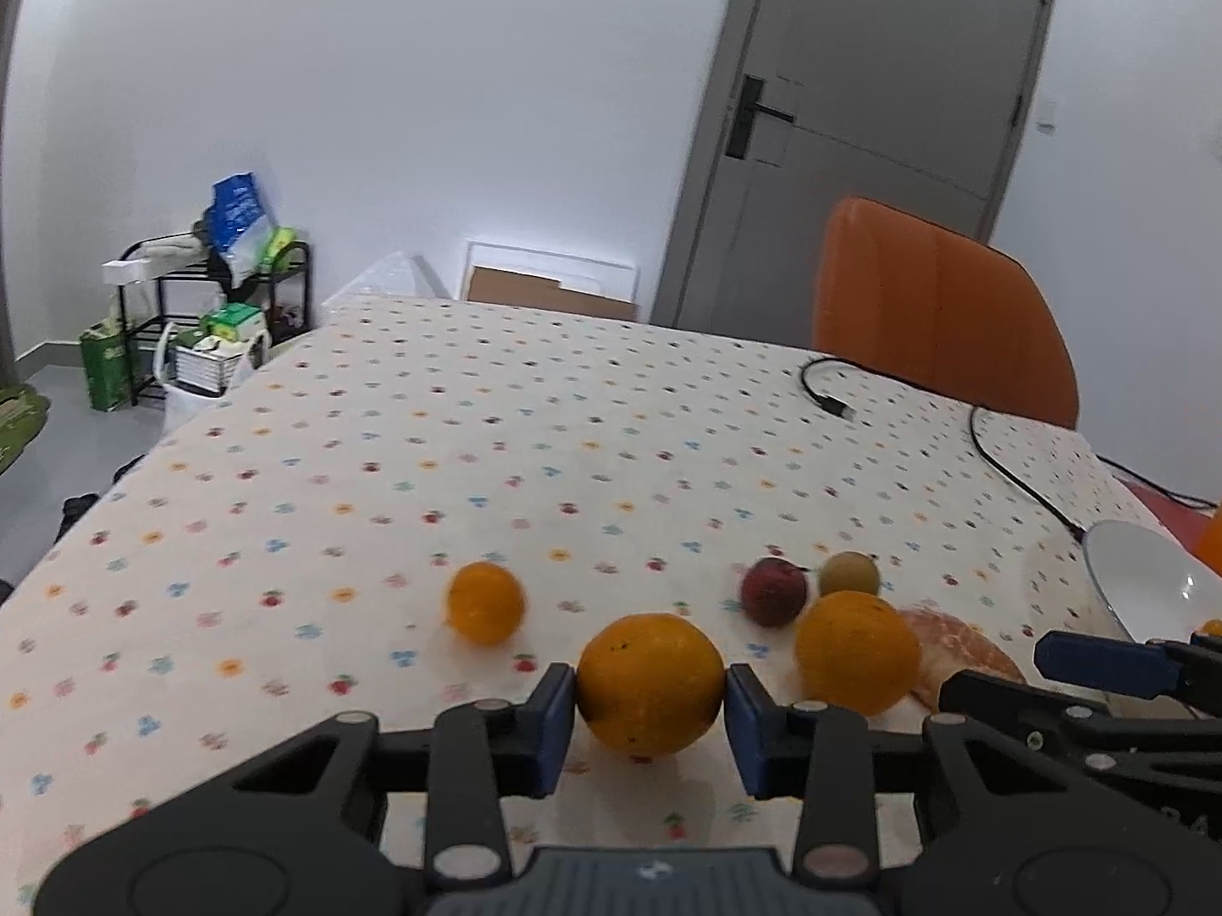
Sweeping the small orange fruit at (483, 592) farther from the brown-green fruit at (850, 569): fingers go on which side of the small orange fruit at (483, 592), left or right, in the camera view?
Answer: Right.
Suppose the brown-green fruit at (850, 569) leans over sideways onto the small orange fruit at (483, 592). Which side of the brown-green fruit at (850, 569) should be propped, right or left, camera's view?
Answer: Left.
Sliding the camera sideways to centre the white plate at (1156, 588), which way should it move, right or left?
Answer: Right.
